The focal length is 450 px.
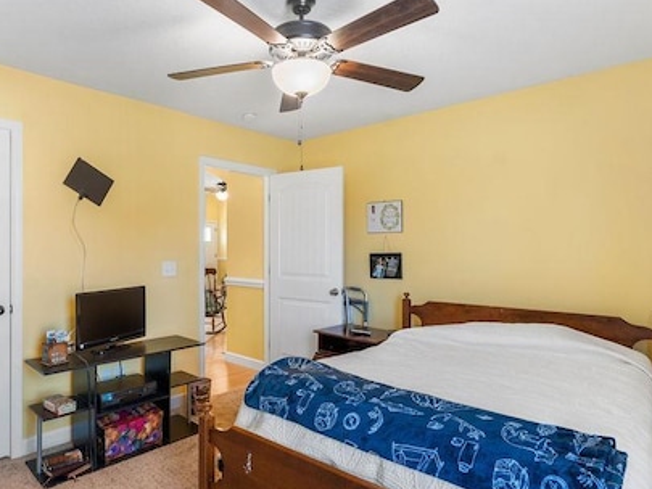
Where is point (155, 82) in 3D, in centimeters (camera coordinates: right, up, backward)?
(-119, 112, -303)

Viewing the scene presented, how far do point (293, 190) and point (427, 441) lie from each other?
10.2 feet

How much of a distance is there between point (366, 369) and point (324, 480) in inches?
34.9

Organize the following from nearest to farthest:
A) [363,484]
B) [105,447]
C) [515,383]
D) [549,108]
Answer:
[363,484]
[515,383]
[105,447]
[549,108]

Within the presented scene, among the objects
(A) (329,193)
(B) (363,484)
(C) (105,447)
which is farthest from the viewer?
(A) (329,193)

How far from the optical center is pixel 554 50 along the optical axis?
2.78 meters

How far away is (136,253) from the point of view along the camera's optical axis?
3372 mm

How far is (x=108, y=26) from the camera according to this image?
89.4 inches

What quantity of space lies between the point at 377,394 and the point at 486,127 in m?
2.56

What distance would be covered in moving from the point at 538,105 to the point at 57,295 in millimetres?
3610

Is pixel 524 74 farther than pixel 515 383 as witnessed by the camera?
Yes

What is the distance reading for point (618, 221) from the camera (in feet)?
10.1

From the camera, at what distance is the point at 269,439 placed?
177 cm

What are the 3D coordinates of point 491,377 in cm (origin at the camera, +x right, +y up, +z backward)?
(80, -65, -228)

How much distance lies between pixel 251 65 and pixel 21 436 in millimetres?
2712

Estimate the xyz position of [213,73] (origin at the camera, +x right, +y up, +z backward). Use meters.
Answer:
(-0.54, 0.81, -2.09)

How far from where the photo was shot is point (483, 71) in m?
3.05

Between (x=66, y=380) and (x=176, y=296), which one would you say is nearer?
(x=66, y=380)

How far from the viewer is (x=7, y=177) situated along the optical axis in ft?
8.83

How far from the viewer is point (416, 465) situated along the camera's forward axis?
1435 millimetres

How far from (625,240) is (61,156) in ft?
12.3

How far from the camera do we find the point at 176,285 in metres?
3.64

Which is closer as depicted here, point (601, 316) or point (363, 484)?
point (363, 484)
